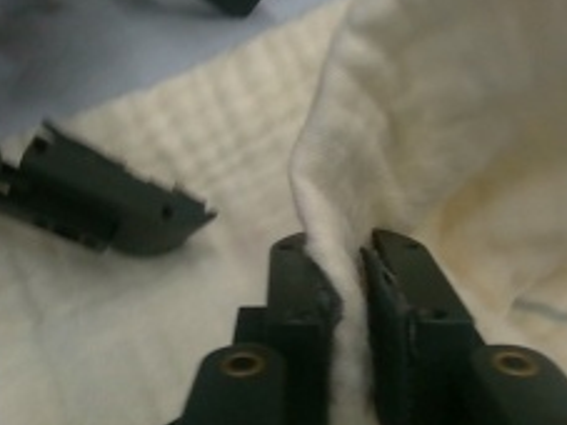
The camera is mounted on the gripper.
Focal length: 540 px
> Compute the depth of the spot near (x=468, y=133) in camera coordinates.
3.7in
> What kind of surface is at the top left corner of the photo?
A plain blue-grey surface
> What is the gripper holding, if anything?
A fold of cream-coloured cloth
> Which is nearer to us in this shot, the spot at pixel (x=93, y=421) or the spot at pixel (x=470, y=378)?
the spot at pixel (x=470, y=378)
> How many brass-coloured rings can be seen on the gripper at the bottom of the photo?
Two
